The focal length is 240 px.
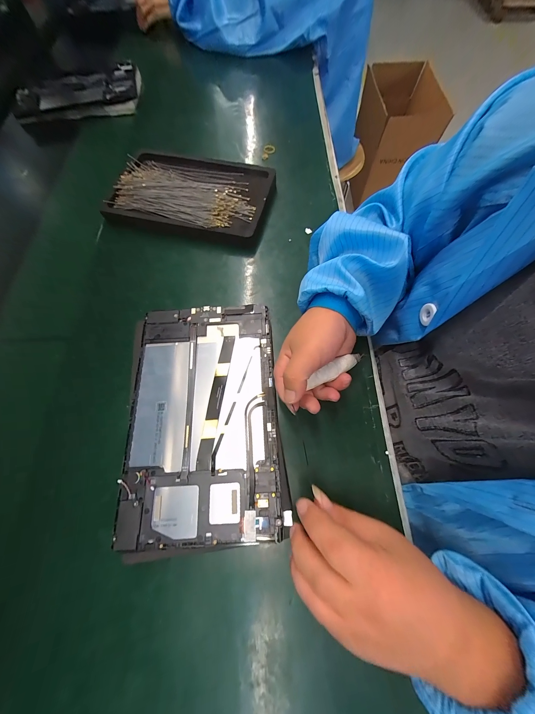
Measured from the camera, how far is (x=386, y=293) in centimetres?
23.7

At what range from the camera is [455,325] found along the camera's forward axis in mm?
197

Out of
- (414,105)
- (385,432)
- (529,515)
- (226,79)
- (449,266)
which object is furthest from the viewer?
(414,105)

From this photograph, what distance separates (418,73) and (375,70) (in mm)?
224

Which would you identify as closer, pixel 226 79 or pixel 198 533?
pixel 198 533

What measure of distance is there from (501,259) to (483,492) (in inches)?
6.30

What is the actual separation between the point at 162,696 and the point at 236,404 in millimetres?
236

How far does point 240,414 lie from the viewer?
25.2cm

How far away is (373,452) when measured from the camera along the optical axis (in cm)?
25.8

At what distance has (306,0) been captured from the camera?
1.601ft

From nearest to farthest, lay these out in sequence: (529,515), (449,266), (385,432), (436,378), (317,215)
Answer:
(529,515)
(449,266)
(436,378)
(385,432)
(317,215)

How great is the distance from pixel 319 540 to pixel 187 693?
186 mm

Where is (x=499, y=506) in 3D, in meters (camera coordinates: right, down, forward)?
(0.153, 0.099, 0.160)

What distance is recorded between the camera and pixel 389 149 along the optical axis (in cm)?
105.2

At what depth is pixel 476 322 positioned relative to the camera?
0.181 m

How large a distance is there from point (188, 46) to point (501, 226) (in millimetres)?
1062

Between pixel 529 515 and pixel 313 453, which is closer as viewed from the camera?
pixel 529 515

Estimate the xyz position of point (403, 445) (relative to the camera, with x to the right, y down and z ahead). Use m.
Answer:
(0.146, 0.095, 0.260)

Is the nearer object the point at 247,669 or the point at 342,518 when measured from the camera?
the point at 342,518

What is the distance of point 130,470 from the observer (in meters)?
0.232

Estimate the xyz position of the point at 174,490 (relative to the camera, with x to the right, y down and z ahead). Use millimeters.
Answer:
(-87, 124, 226)

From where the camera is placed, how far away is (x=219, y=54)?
639 mm

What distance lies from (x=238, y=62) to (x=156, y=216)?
575 mm
